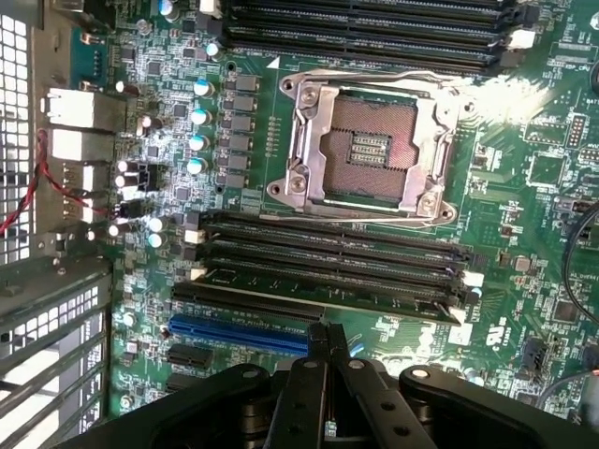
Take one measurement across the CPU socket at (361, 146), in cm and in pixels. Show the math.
True span ≈ 8.2 cm
Endpoints: (290, 144), (450, 150)
Span in the image = sqrt((450 - 290)^2 + (150 - 144)^2) = 160 px
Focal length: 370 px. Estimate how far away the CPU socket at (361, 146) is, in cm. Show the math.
Distance from the camera = focal length * true span / span in the image = 370 * 8.2 / 160 = 19.0 cm
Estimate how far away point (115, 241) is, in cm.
22.2
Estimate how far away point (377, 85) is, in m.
0.188
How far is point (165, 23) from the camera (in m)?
0.197
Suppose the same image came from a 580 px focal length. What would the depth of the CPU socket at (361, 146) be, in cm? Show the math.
Distance from the camera = focal length * true span / span in the image = 580 * 8.2 / 160 = 29.7 cm
